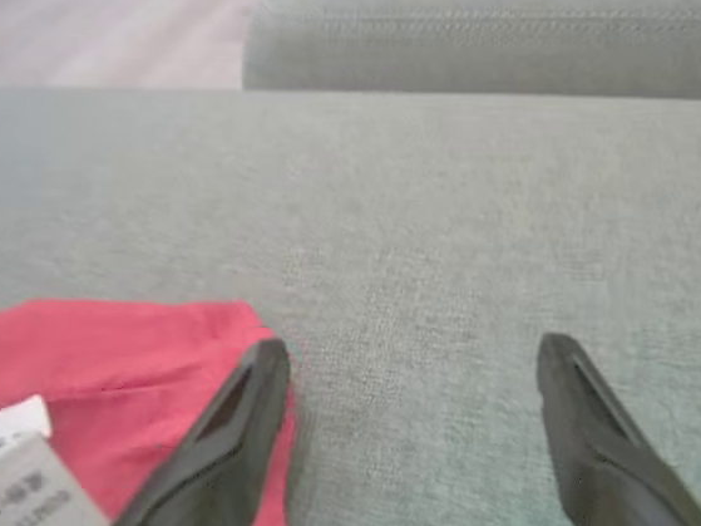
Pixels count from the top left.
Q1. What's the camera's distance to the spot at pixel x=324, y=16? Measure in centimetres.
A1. 47.2 centimetres.

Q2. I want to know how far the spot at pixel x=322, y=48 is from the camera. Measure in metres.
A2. 0.472 metres.

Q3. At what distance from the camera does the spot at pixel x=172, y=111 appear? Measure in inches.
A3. 12.1 inches.

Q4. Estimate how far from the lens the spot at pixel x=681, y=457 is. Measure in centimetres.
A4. 13.2 centimetres.

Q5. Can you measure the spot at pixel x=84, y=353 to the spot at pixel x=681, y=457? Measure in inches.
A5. 6.0 inches.

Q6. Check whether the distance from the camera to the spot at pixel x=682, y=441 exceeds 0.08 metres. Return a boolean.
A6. True

